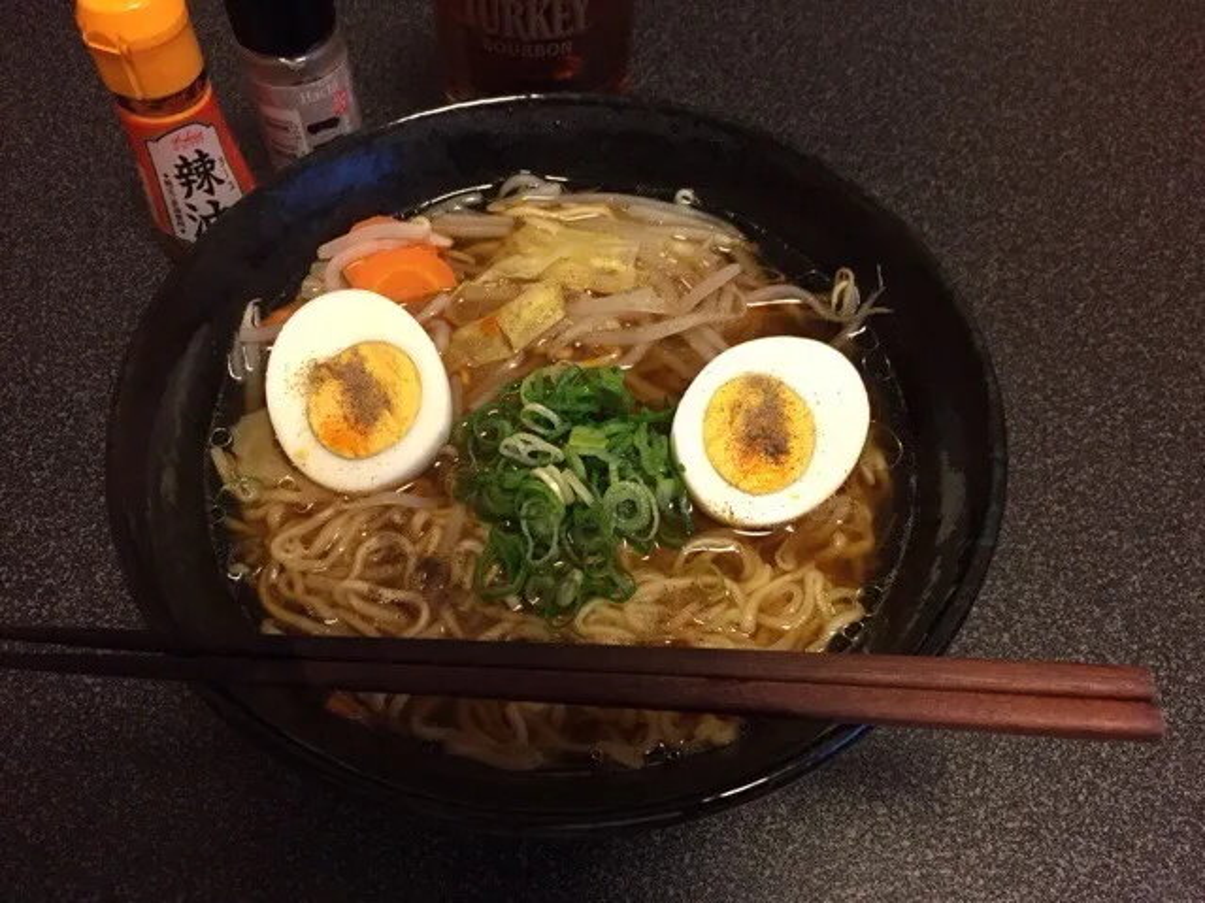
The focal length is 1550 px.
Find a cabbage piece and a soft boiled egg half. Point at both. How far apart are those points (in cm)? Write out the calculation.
Cabbage piece: pixel (566, 259), depth ≈ 41.8 cm
Soft boiled egg half: pixel (357, 393), depth ≈ 38.3 cm
Difference across the image ≈ 6.3 cm
Depth difference = 41.8 − 38.3 = 3.5 cm
Total distance = √(difference across the image² + depth difference²) = √(6.3² + 3.5²) = 7.2 cm
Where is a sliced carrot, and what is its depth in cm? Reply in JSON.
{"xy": [402, 274], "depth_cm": 41.3}
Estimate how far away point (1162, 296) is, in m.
0.444
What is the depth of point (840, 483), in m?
0.383
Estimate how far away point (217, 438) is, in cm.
39.5
